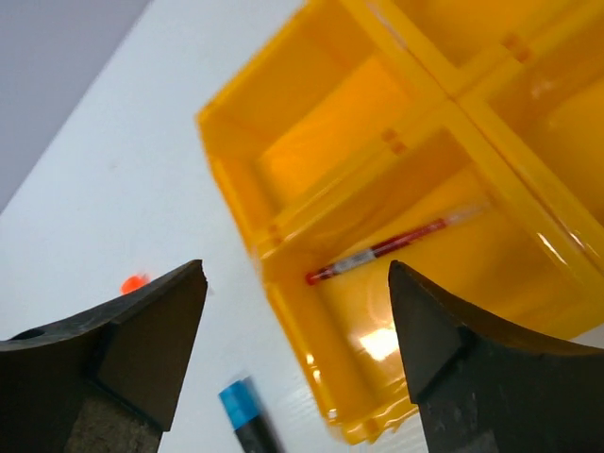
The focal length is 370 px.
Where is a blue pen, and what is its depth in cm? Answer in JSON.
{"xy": [255, 436], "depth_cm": 29.0}
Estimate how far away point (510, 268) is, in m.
0.228
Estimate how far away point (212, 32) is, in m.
0.400
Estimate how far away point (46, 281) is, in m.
0.502
